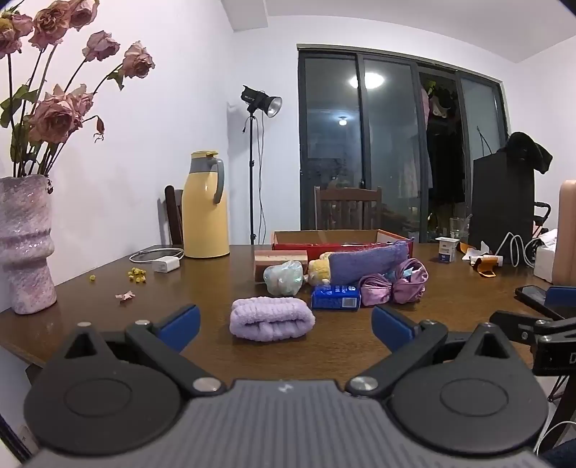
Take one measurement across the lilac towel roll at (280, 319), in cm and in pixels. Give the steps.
Actual size ≈ 10.4 cm
Edges: (229, 319), (315, 319)
Apparent size = 315 - 229 = 86 px
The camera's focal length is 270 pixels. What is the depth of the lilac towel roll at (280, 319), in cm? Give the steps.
Distance = focal length · actual size / apparent size = 270 · 10.4 / 86 = 32.7 cm
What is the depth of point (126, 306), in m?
0.399
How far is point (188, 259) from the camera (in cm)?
74.3
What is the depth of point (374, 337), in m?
0.311
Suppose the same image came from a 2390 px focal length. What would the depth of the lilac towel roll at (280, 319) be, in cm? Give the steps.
Distance = focal length · actual size / apparent size = 2390 · 10.4 / 86 = 289.0 cm
